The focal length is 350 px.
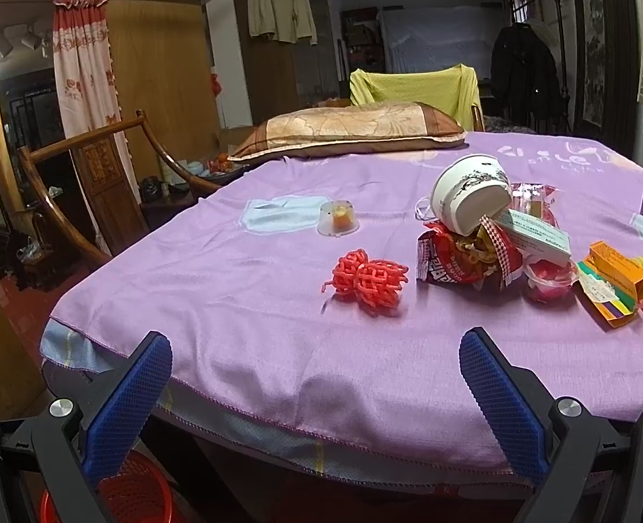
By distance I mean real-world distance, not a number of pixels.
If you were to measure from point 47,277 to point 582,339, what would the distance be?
3.575 m

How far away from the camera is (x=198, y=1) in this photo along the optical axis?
2.110 meters

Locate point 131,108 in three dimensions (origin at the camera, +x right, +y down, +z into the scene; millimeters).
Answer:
(-1165, -915, 1773)

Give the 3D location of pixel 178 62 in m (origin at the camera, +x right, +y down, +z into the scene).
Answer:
(-1.037, -1.412, 2.076)

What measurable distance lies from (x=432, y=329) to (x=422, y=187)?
1.171ft

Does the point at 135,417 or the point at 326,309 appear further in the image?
the point at 326,309

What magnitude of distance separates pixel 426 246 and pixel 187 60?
2605 mm

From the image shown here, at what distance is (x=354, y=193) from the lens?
22.51 inches

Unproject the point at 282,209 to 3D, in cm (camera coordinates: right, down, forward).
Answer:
(-6.1, -8.0, 53.9)

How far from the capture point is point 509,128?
2555mm

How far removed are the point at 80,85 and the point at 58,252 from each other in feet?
6.436

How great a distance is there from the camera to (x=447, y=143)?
30.85 inches

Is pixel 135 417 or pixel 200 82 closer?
pixel 135 417

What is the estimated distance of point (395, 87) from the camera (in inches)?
54.11

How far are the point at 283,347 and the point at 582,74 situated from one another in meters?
2.472

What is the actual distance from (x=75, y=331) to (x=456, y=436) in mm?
360

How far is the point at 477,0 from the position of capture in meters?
3.666

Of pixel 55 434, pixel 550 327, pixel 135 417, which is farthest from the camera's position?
pixel 550 327

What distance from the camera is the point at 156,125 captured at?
6.585ft

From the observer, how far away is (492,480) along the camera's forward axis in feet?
0.551

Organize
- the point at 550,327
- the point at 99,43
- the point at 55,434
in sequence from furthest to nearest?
the point at 99,43 > the point at 550,327 > the point at 55,434

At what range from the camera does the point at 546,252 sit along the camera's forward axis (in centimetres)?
26.0

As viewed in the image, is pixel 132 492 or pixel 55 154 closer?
pixel 132 492
